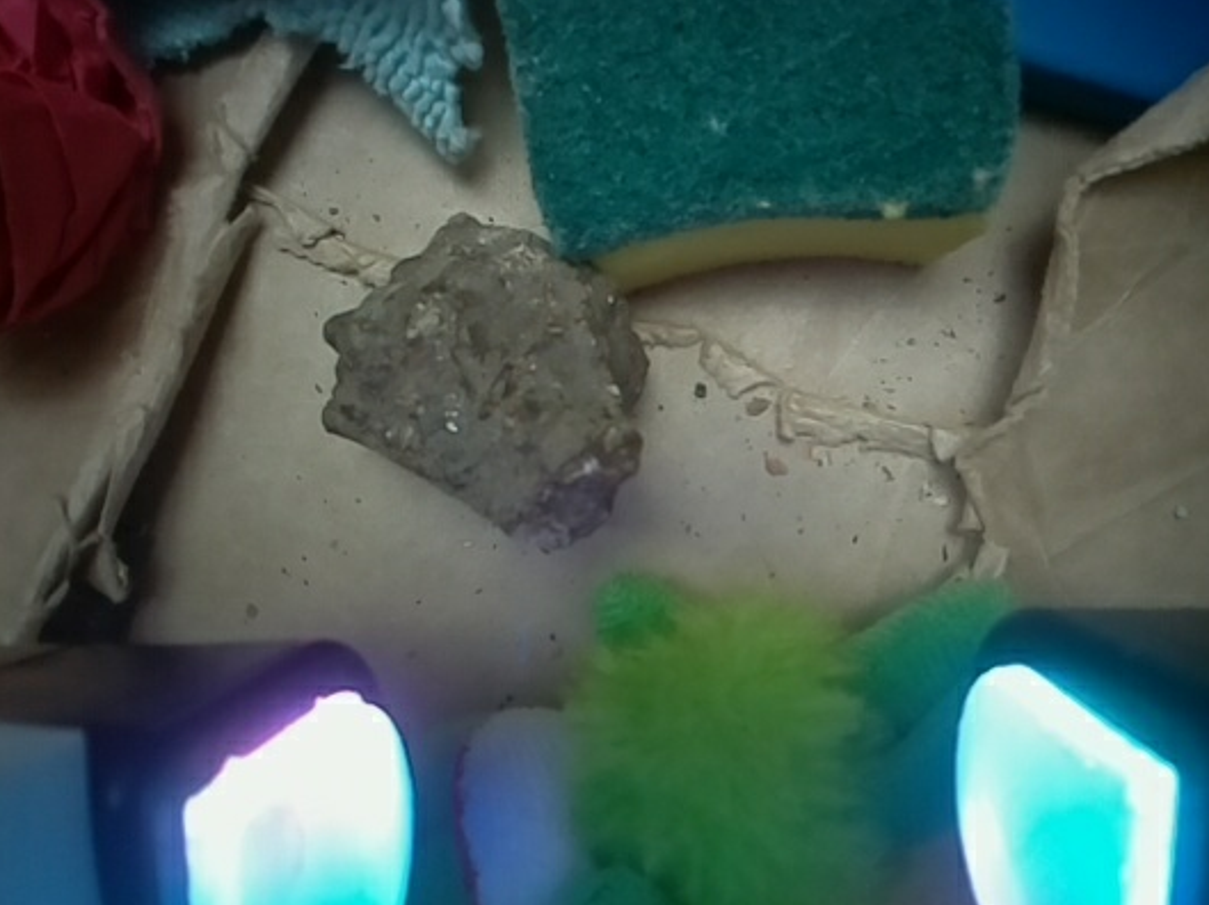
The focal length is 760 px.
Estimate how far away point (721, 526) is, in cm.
10.4
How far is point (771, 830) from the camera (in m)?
0.074
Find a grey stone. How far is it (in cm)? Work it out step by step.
Pixel: (492, 366)
Opposite edges: (433, 481), (558, 260)
Span in the image = √((558 - 433)² + (481 - 260)²) = 254 px
Real span ≈ 2.8 cm
Distance = focal length · real span / span in the image = 760 · 2.8 / 254 = 8.4 cm
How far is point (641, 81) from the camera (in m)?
0.080
